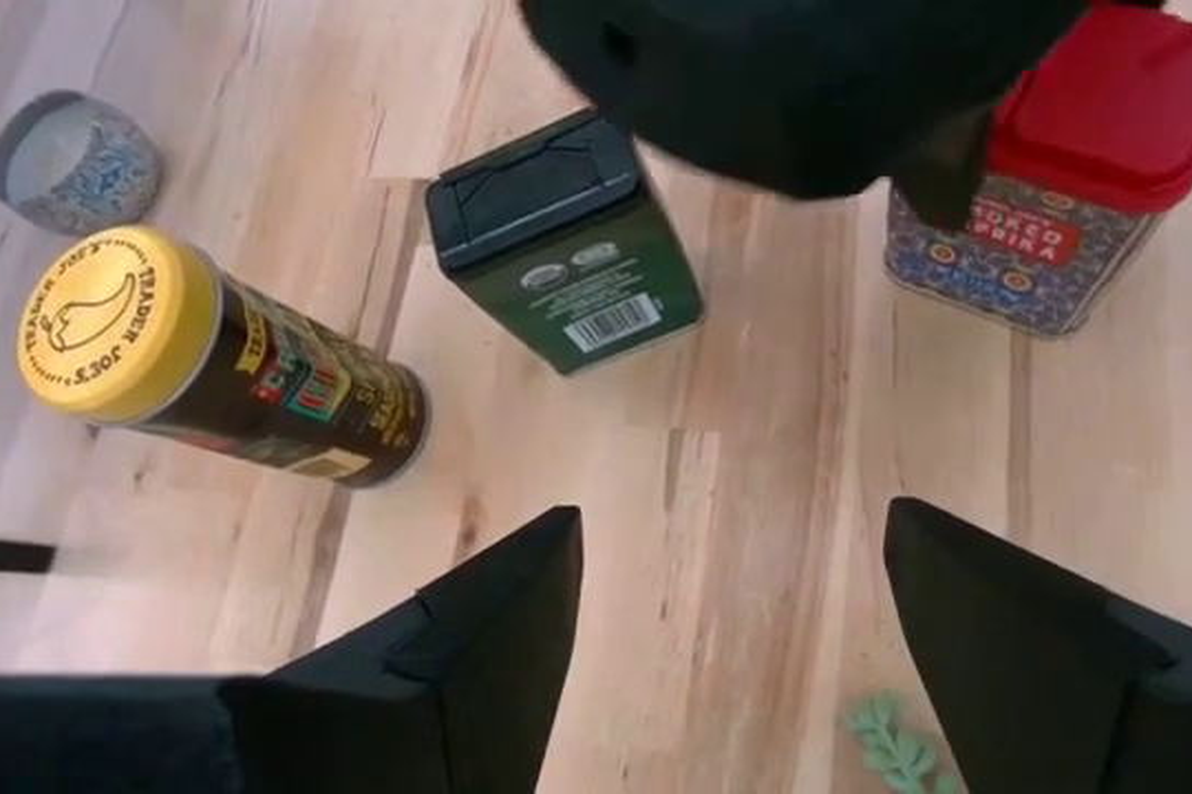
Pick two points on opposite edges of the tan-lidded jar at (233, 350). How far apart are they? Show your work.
Real size ≈ 4.4 cm
Opposite edges: (196, 445), (257, 291)
Size in the image = √((257 − 196)² + (445 − 291)²) = 166 px
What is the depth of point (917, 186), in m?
0.16
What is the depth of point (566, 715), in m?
0.22
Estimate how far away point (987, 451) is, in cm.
21.6
